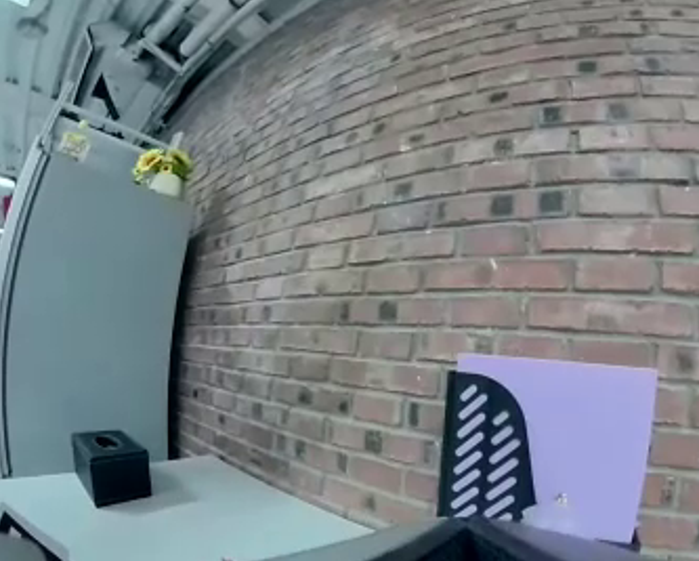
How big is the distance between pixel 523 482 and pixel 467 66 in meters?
0.789

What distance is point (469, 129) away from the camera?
56.7 centimetres

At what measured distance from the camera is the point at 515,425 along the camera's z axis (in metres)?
0.296

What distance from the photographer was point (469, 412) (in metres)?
0.339

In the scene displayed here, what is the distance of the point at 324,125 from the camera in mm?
879

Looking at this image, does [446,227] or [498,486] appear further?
[446,227]

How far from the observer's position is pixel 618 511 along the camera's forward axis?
19.0cm

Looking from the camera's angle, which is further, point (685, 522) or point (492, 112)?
point (492, 112)

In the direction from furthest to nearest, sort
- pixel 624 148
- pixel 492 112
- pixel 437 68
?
pixel 437 68, pixel 492 112, pixel 624 148

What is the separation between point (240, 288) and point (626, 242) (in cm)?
90.3

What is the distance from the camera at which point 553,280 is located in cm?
39.1

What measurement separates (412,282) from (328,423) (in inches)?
12.63

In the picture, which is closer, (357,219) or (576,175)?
(576,175)

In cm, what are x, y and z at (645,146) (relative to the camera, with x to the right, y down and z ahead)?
(42.0, -24.2, 34.6)

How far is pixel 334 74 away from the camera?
94.6 centimetres

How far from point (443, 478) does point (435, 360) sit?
7.52 inches

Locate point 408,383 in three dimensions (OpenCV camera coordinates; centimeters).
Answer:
(9.2, 16.9, 50.4)

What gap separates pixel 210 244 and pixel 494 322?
39.34 inches

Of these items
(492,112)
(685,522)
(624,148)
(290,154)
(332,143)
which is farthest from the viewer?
(290,154)

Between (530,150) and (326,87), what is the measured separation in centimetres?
69.3

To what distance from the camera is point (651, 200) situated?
1.058 ft

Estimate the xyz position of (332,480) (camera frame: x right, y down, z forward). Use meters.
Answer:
(-0.056, 0.383, 0.564)

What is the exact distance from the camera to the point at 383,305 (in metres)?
0.581
